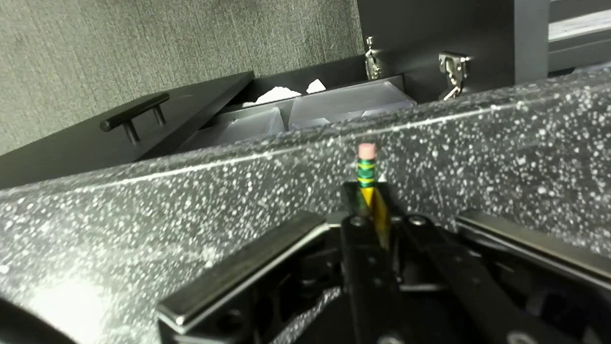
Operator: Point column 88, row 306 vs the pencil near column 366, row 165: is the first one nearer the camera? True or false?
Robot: False.
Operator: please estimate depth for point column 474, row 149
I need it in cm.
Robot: About 20.2 cm.
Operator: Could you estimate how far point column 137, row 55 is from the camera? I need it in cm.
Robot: About 103.7 cm.
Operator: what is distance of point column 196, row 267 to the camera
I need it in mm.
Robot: About 237 mm.
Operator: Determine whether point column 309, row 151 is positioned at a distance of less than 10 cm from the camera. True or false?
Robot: False.
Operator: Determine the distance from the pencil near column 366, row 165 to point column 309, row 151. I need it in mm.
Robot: About 54 mm.
